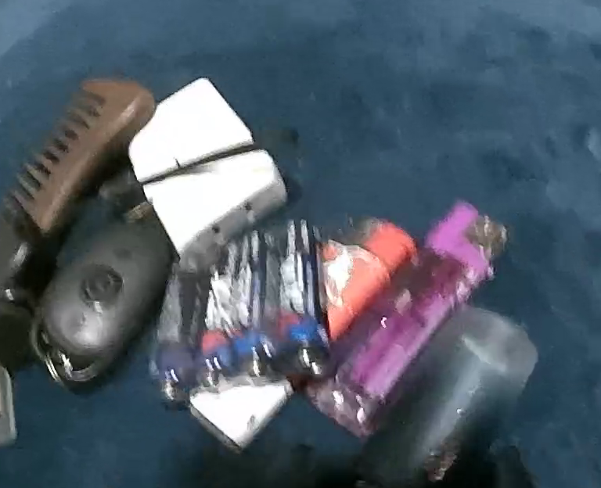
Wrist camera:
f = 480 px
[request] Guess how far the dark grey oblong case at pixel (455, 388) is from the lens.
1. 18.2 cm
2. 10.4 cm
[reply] 2. 10.4 cm
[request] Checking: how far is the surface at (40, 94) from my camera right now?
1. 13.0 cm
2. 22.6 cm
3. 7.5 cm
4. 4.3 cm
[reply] 2. 22.6 cm
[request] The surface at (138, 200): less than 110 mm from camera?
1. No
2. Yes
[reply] 1. No
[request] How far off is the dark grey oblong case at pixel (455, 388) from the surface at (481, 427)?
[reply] 1.2 cm
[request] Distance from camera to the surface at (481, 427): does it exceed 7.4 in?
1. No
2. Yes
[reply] 1. No
